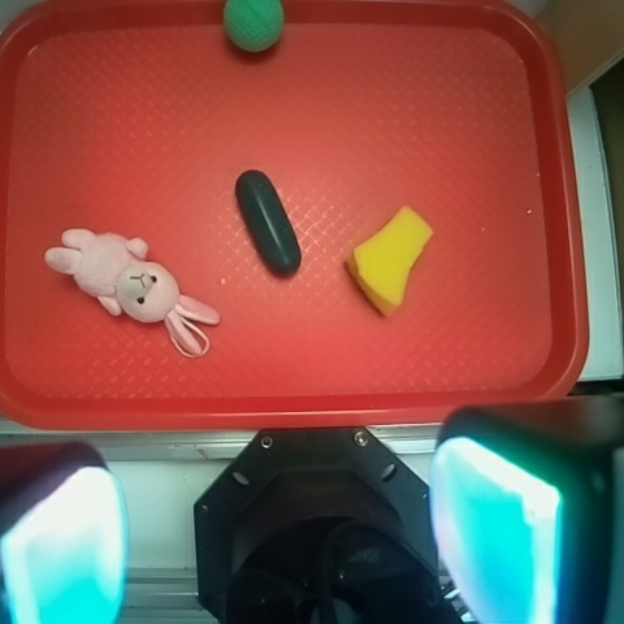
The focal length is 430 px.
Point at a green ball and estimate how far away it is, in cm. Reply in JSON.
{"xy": [252, 24], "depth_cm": 27.0}
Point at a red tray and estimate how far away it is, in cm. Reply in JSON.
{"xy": [471, 156], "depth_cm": 29.6}
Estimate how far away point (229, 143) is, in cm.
29.2
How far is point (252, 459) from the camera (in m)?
0.264
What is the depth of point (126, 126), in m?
0.291
